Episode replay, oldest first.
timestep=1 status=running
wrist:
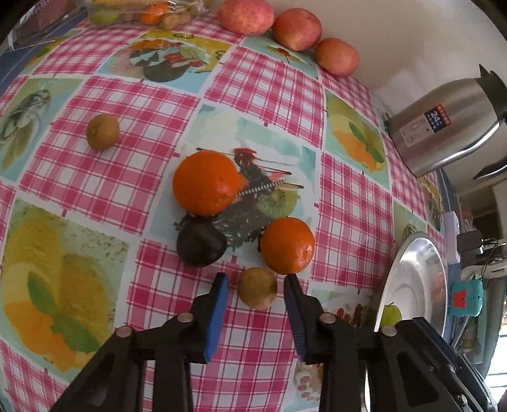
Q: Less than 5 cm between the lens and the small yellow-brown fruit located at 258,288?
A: no
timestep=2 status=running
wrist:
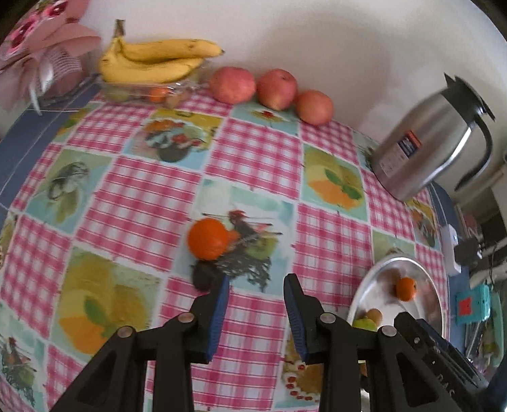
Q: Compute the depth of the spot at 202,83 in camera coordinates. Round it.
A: 33 cm
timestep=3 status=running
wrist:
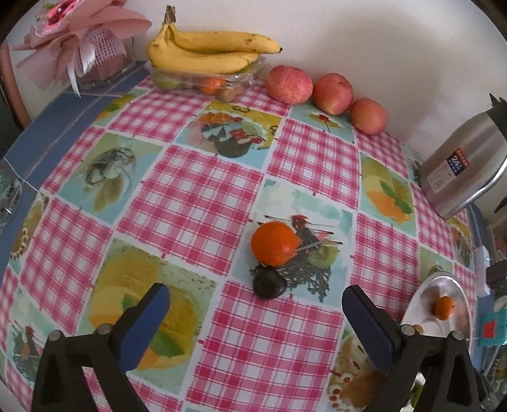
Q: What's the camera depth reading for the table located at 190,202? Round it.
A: 20 cm
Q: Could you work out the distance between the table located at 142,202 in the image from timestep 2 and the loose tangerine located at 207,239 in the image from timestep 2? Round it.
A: 10 cm
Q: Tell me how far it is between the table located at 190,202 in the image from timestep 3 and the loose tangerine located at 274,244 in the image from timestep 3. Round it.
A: 10 cm
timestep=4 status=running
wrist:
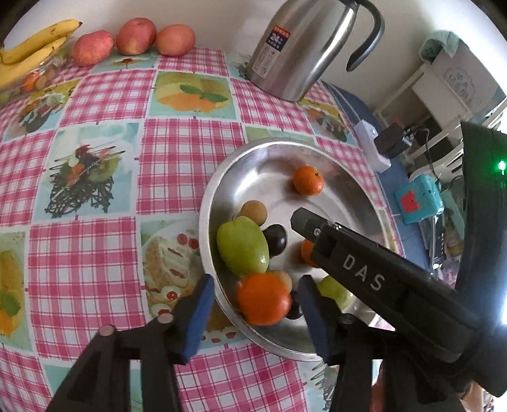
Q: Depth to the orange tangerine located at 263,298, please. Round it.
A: 14 cm
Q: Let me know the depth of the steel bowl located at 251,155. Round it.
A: 20 cm
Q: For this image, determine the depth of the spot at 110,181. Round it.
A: 16 cm
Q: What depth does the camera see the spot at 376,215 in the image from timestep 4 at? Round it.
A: 24 cm
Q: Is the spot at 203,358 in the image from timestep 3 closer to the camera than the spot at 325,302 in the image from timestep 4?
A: no
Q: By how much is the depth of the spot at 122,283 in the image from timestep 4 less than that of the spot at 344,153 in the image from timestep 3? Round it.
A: 15 cm
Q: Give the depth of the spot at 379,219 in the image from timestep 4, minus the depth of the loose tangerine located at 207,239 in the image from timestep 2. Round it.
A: 6 cm
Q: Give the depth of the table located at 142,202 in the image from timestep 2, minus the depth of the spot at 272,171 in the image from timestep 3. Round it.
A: -3 cm
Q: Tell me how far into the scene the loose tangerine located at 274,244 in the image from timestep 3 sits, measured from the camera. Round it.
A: 16 cm
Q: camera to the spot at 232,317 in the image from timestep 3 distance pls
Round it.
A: 16 cm
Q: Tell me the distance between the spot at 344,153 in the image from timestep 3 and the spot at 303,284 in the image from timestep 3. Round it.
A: 20 cm
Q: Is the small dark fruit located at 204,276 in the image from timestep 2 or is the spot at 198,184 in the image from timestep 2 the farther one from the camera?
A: the spot at 198,184 in the image from timestep 2
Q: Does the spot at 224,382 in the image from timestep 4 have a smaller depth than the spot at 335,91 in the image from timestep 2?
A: yes
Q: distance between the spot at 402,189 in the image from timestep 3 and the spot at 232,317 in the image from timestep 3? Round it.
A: 31 cm
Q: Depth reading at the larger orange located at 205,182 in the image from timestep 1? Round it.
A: 11 cm
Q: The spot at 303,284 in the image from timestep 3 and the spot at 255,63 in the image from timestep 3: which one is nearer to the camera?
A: the spot at 303,284 in the image from timestep 3
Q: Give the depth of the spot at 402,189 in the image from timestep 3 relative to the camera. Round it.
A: 28 cm
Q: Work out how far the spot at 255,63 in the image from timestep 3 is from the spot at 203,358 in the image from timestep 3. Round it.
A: 39 cm
